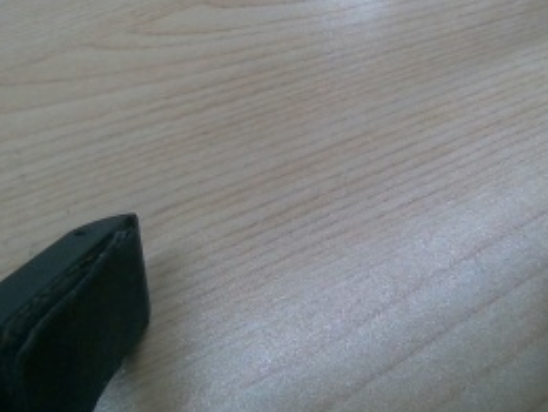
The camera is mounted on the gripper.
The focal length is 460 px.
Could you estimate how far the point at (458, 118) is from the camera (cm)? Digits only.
11.8
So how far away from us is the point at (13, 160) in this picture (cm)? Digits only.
12.4
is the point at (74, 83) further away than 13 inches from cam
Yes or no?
No
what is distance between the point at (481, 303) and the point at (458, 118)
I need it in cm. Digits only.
5.0
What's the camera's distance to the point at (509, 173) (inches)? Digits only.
4.3
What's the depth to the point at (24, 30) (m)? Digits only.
0.144
